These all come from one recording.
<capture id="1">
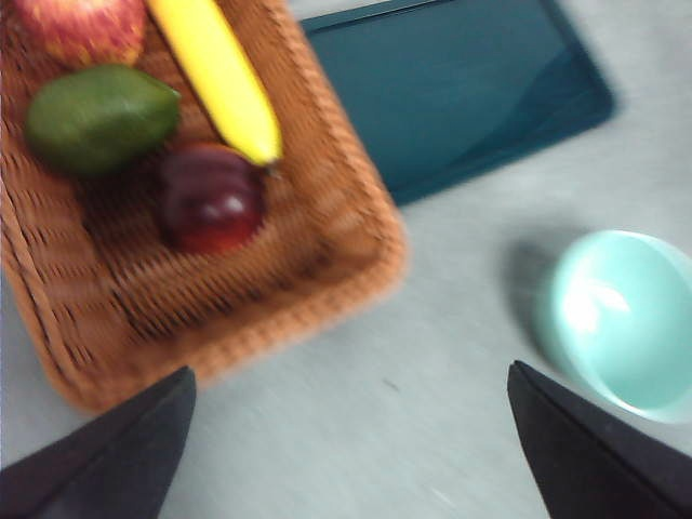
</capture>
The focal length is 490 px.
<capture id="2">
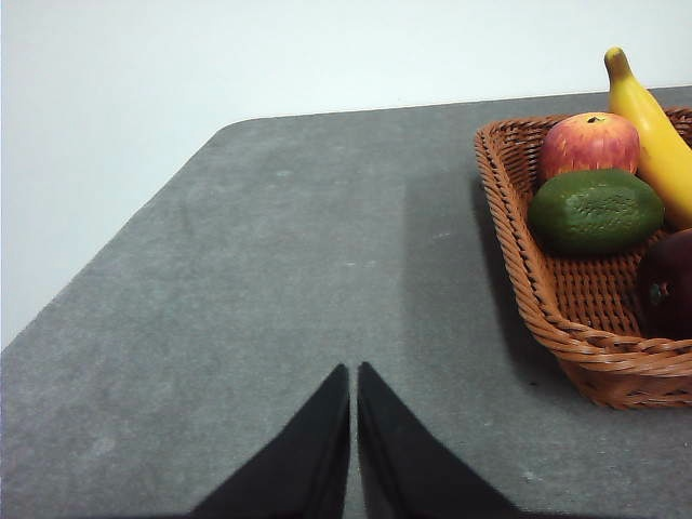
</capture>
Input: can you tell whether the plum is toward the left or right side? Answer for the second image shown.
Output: right
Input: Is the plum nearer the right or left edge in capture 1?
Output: left
